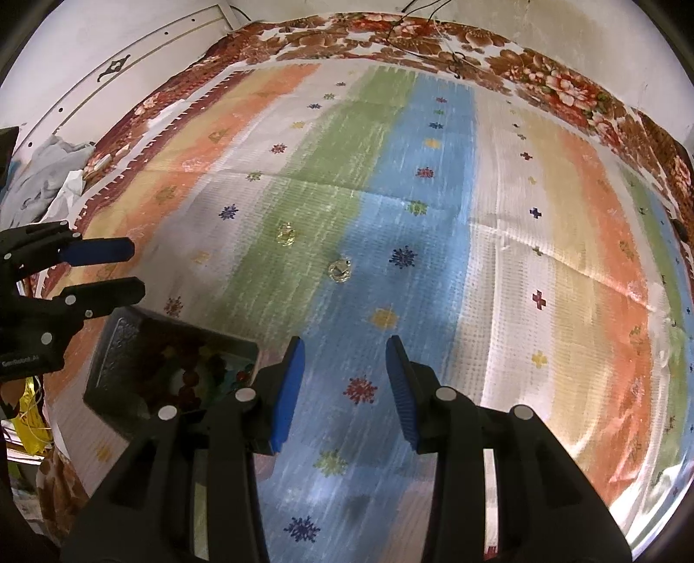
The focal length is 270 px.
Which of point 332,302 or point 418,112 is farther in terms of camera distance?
point 418,112

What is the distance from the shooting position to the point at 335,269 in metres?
0.232

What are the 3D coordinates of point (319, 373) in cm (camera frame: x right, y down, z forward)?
(-2.0, 7.0, 19.1)

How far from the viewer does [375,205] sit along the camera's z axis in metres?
0.262

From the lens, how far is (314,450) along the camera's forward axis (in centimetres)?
15.9

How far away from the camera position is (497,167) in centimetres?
28.5

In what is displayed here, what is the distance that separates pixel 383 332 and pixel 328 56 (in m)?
0.684

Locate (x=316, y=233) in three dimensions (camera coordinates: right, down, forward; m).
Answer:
(-0.029, -0.045, 0.251)

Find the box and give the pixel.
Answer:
(116, 346)

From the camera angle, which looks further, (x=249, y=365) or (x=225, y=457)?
(x=249, y=365)

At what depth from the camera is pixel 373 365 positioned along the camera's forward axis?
19.1 centimetres

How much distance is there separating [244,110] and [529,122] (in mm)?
539

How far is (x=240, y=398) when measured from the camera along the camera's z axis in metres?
0.075

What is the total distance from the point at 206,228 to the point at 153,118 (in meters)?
0.520

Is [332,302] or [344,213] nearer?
[332,302]

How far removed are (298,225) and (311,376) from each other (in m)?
0.145

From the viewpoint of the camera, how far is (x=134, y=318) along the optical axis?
6.65 inches

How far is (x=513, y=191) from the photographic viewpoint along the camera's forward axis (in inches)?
10.49
